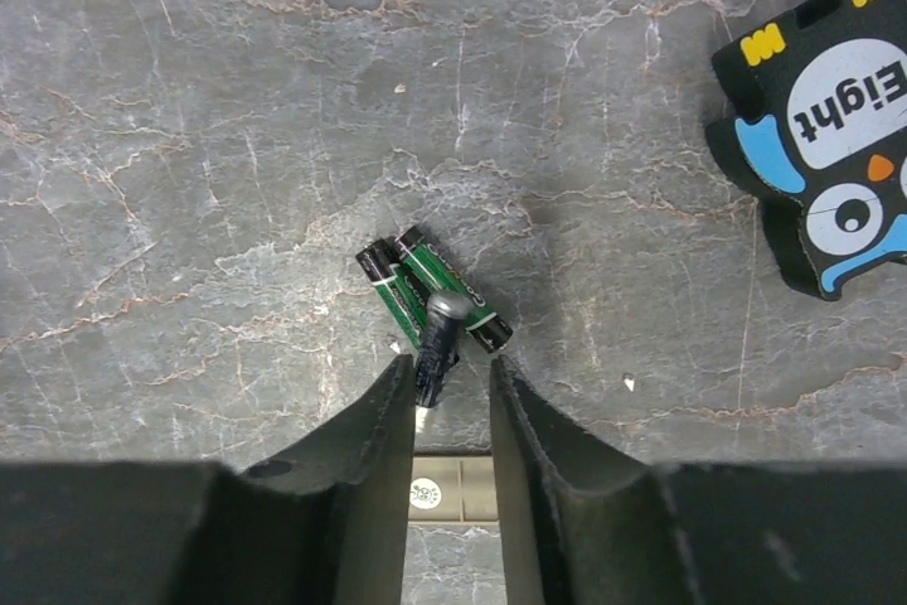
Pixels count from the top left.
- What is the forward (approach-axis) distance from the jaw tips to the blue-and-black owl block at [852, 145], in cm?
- The blue-and-black owl block at [852, 145] lies ahead of the gripper tips, along the gripper axis, by 3 cm.
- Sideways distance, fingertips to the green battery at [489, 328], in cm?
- The arm's lateral step to align the jaws with the green battery at [489, 328] is 1 cm to the right.
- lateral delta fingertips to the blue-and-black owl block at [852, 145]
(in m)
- The side offset from the fingertips to the blue-and-black owl block at [852, 145] works out to 0.09 m to the right.
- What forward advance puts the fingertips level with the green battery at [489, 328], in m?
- Depth-wise, along the approach, the green battery at [489, 328] lies in front of the fingers by 0.01 m.
